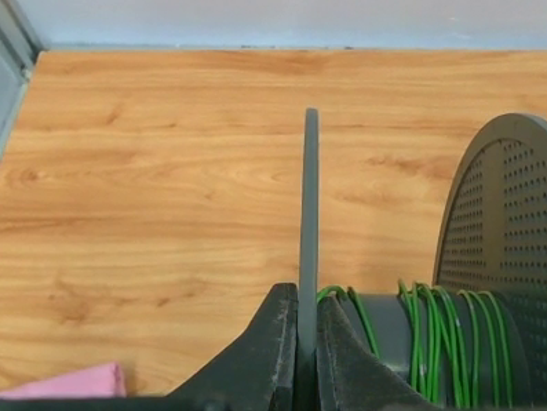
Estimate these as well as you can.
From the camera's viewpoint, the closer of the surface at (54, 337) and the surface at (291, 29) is the surface at (54, 337).
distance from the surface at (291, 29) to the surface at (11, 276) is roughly 34.0 cm
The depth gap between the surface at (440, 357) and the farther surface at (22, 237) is 35.6 cm.
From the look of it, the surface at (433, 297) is 17.4 cm from the camera.
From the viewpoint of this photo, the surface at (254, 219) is 49.7 cm away.
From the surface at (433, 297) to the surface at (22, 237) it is 42.8 cm.
